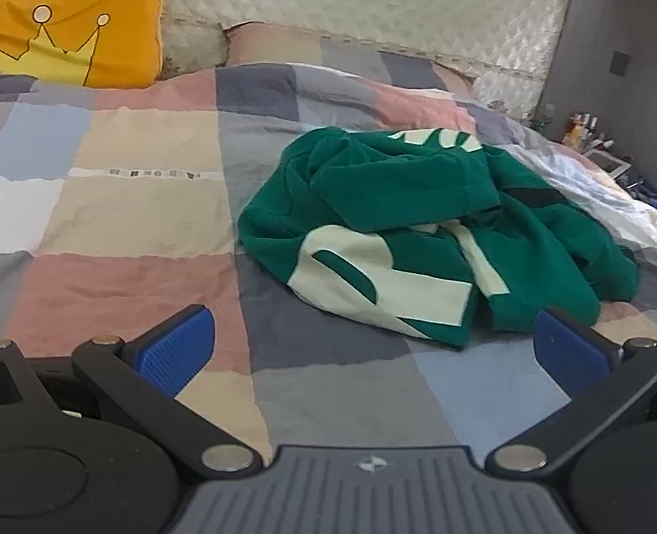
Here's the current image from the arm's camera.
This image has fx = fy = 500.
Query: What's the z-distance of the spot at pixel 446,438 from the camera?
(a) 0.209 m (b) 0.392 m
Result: (b)
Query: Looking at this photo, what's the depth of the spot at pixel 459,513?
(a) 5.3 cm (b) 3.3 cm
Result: (a)
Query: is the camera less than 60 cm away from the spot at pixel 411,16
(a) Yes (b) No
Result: (b)
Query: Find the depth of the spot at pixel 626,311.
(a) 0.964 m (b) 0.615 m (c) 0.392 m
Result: (b)
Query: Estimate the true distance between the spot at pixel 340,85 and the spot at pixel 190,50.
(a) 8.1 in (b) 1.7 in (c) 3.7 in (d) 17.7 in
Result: (d)
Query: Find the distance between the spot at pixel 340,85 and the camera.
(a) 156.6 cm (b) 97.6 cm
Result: (b)
